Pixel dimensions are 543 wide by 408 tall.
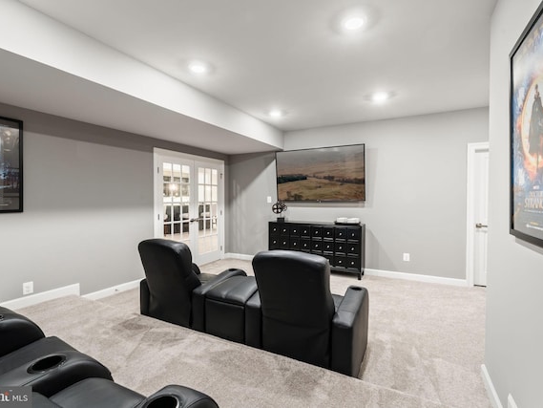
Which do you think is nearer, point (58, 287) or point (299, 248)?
point (58, 287)

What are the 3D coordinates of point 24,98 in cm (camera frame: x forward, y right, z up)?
(259, -233, 99)

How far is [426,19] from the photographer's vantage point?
2.02 meters

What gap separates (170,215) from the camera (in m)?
4.63

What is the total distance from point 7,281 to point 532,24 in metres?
4.34

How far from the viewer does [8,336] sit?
4.33 ft

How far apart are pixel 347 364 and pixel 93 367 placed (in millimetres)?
1406

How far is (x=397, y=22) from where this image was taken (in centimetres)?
205

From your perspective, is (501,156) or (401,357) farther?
(401,357)

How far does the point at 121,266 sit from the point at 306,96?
340cm

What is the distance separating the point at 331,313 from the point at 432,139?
354 centimetres

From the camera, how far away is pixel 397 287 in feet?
13.1

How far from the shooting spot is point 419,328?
9.04ft

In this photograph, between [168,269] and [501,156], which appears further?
[168,269]

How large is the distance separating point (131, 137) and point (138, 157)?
296 millimetres

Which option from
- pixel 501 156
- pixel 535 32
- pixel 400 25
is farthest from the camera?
pixel 400 25

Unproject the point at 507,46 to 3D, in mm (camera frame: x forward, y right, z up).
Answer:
(1564, 1340, 896)

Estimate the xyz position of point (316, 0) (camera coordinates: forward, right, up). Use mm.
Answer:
(1824, 298, 1350)

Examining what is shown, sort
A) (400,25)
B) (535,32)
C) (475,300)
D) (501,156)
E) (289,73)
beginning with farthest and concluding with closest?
(475,300), (289,73), (400,25), (501,156), (535,32)

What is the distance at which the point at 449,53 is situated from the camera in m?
2.47

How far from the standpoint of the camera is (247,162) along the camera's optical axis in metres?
5.80

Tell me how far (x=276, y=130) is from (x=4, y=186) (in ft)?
12.6

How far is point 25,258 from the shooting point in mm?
2876
